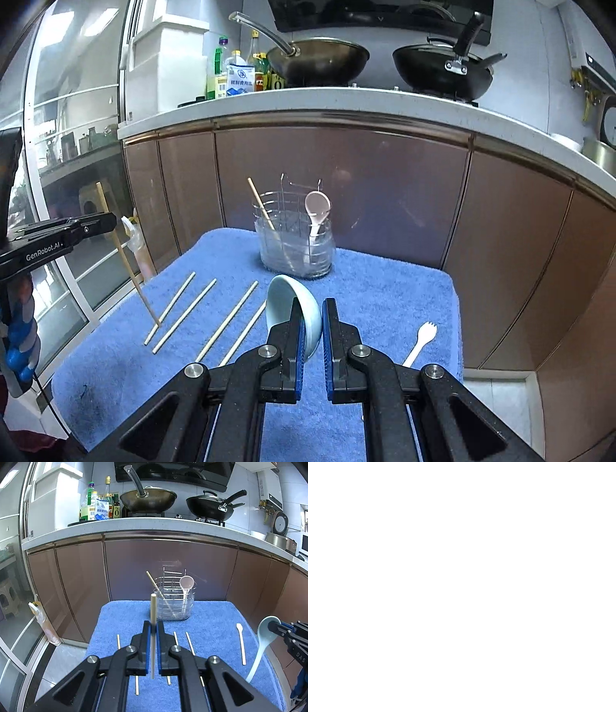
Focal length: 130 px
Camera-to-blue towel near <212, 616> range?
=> 0.455 m
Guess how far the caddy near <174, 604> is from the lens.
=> 0.409 m
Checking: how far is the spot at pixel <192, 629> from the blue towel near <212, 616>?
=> 0.123 m
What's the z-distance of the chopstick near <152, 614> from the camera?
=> 0.124 m
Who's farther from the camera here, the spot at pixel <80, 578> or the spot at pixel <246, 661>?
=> the spot at pixel <80, 578>
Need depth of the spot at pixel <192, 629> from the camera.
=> 0.399 m
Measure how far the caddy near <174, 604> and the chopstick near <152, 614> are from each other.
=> 0.295 m
